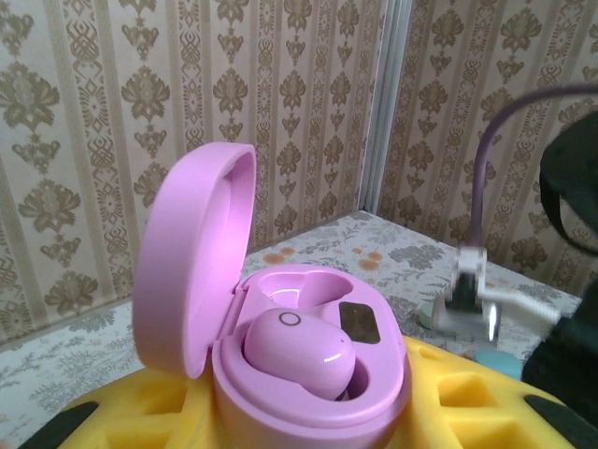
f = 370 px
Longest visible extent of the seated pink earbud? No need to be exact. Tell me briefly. around 0.02 m
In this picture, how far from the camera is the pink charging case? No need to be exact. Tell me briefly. Looks like 0.05 m.
